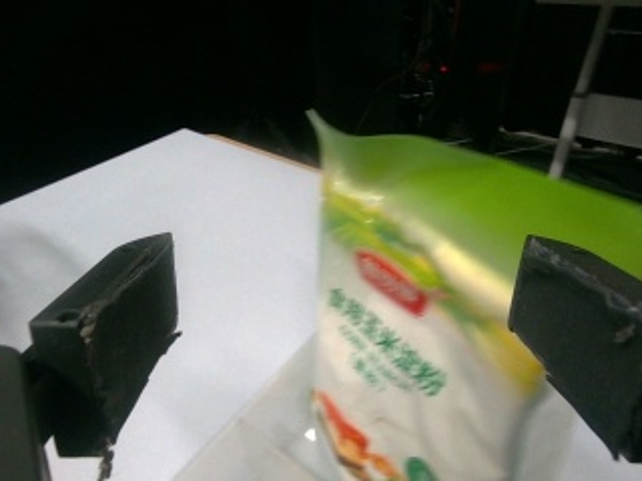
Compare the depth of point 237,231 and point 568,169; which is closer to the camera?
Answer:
point 237,231
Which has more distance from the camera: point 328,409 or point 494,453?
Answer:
point 328,409
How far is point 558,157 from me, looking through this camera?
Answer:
~63.2 in
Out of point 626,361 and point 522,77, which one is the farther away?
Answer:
point 522,77
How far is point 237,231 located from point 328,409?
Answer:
~11.2 in
